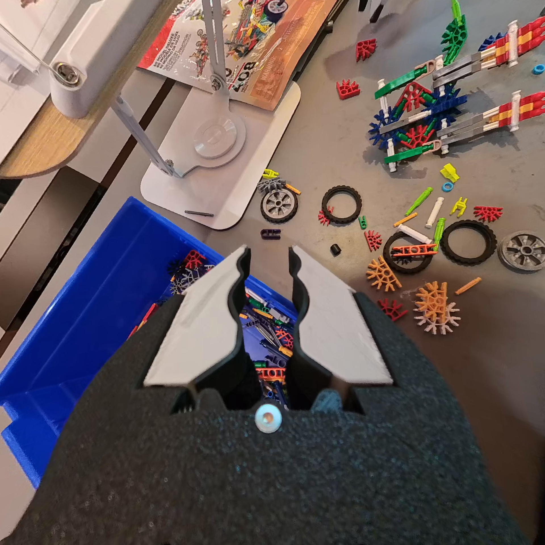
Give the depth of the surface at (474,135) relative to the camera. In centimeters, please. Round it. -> 23 centimeters
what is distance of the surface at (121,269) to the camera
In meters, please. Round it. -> 0.22 meters
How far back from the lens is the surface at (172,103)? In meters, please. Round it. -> 0.35 meters
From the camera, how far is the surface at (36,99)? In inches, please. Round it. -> 5 inches
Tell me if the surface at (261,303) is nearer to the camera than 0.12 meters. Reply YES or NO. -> NO
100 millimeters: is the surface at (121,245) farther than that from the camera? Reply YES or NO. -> YES
